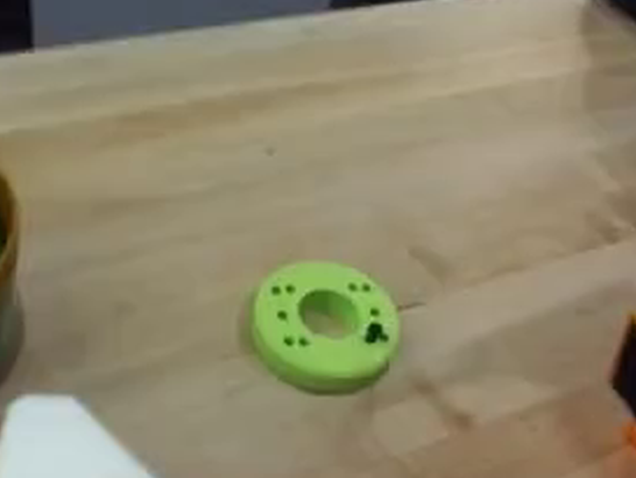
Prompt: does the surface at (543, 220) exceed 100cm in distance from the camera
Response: no

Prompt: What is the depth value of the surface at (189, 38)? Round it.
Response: ~71cm

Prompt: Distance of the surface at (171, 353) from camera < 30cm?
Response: no

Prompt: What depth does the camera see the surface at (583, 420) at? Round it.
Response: ~51cm

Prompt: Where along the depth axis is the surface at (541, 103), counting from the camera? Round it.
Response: ~75cm

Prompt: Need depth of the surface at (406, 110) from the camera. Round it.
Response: ~70cm

